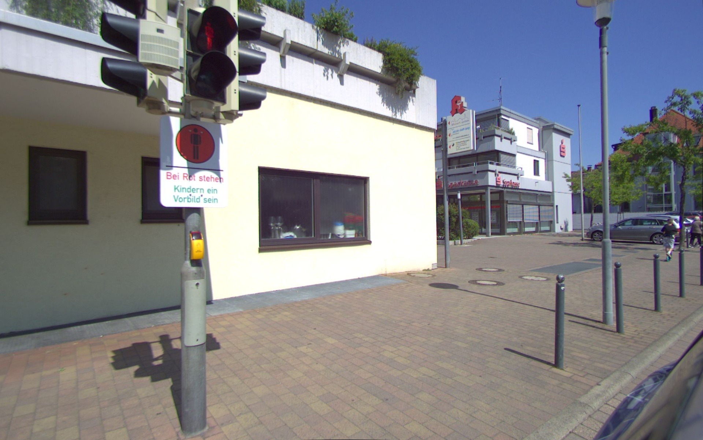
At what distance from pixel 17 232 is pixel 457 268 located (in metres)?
9.41

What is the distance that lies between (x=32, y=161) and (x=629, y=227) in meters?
25.5

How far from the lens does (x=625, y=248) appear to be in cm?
1677

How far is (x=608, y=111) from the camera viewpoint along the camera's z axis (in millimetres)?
5129

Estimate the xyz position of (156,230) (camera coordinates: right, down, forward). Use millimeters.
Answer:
(-3015, 221, 5760)

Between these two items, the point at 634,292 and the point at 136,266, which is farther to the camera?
the point at 634,292

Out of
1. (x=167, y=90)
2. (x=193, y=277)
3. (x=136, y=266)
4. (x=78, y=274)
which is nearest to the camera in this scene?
(x=167, y=90)

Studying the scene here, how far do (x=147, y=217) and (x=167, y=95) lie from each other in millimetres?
3715

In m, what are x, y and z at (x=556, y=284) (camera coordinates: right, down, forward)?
(4.54, 1.44, 7.87)

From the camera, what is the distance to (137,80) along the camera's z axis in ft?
7.46

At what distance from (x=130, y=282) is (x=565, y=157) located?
37217 millimetres

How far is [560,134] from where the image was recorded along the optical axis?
33097 millimetres

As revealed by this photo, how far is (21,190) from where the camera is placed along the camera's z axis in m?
4.73

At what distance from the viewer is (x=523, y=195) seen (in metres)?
28.3

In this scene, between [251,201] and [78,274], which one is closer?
[78,274]

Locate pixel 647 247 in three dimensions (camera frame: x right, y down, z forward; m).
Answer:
(14.49, 1.45, 17.53)

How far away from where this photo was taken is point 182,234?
237 inches

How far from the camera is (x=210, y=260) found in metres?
6.30

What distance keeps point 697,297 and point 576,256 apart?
7.02 m

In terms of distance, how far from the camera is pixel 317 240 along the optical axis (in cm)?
783

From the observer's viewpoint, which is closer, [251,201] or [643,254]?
[251,201]

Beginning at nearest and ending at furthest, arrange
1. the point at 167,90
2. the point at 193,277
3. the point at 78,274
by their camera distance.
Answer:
1. the point at 167,90
2. the point at 78,274
3. the point at 193,277

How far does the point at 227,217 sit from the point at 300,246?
1.60 meters
